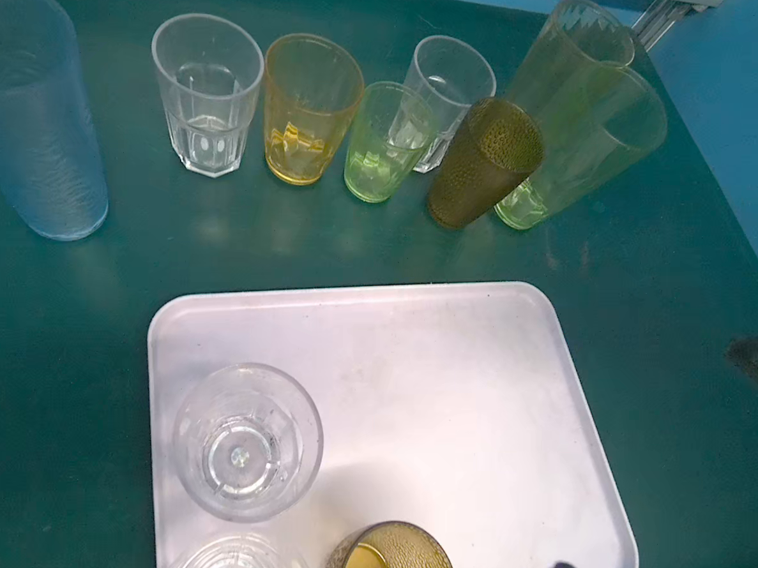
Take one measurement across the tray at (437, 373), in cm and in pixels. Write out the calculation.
Actual size ~ 38.2 cm
Edges: (153, 477), (606, 460)
Size in pixels = sqrt((606 - 153)**2 + (477 - 460)**2) = 453 px
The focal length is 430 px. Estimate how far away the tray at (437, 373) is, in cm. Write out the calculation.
Distance = focal length * actual size / size in pixels = 430 * 38.2 / 453 = 36.3 cm
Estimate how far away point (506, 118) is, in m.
0.375
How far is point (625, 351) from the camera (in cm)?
44.5
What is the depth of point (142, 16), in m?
0.436
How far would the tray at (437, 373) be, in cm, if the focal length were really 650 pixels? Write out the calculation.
Distance = focal length * actual size / size in pixels = 650 * 38.2 / 453 = 54.8 cm
